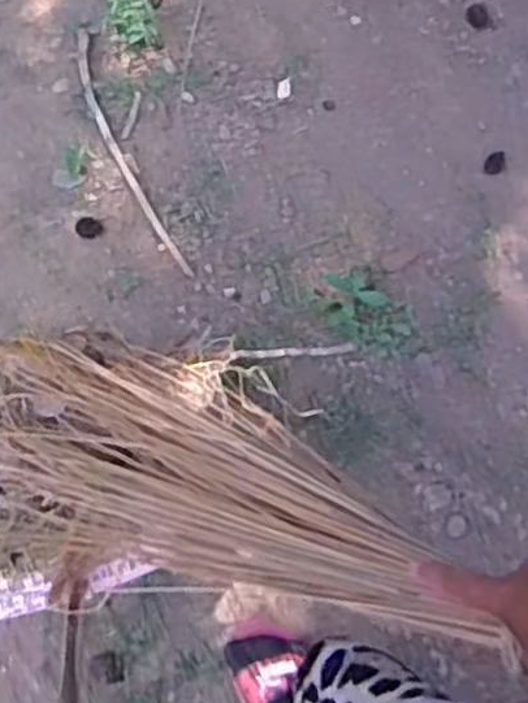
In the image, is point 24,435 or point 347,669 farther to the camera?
point 24,435

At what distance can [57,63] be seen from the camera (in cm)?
160.5

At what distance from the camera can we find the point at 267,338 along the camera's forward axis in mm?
1469

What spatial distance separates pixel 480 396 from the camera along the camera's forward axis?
1.453 meters

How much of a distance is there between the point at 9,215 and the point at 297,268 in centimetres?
50.3

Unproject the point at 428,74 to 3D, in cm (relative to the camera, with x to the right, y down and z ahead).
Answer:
(29.9, -50.4, 161.8)

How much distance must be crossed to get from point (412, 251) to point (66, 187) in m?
0.600

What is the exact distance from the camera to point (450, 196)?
5.086ft

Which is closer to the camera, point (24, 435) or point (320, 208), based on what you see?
point (24, 435)

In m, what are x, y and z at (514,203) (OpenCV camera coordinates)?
(0.431, -0.256, 1.547)

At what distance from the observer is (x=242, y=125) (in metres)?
1.594

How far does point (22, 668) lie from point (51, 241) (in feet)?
2.198

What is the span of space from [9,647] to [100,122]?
0.866 metres

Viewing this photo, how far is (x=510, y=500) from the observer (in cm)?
141.5

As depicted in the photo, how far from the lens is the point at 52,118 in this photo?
157.5 centimetres

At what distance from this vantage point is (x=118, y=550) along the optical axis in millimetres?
932

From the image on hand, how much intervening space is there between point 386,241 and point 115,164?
1.598 ft

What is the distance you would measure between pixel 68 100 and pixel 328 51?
18.98 inches

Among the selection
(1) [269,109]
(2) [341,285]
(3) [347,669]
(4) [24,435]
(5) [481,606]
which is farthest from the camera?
(1) [269,109]

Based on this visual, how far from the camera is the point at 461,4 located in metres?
1.654

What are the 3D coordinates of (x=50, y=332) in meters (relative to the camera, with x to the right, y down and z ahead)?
(-0.259, -0.024, 1.100)

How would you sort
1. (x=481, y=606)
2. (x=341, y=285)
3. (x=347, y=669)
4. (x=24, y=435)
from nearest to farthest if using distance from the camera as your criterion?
(x=481, y=606), (x=347, y=669), (x=24, y=435), (x=341, y=285)
